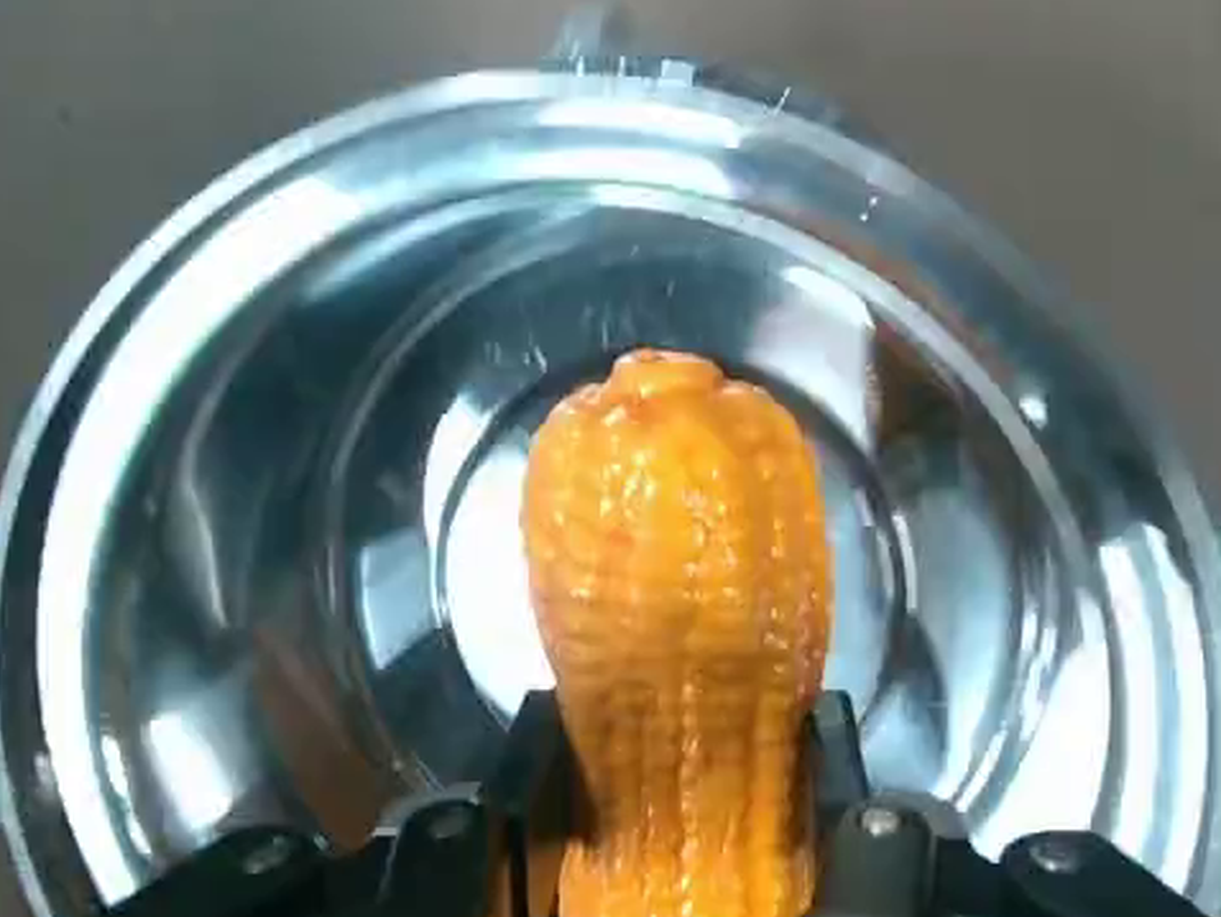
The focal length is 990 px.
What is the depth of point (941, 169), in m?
0.29
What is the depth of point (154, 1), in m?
0.32
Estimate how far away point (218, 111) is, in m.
0.32
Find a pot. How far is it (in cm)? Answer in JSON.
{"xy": [251, 575], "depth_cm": 23.0}
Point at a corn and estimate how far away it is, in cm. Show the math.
Position in the image: (673, 509)
Edges: (555, 673), (821, 673)
Span in pixels = 821 - 555 = 266 px
True span ≈ 3.6 cm
Depth = focal length × true span / span in pixels = 990 × 3.6 / 266 = 13.4 cm
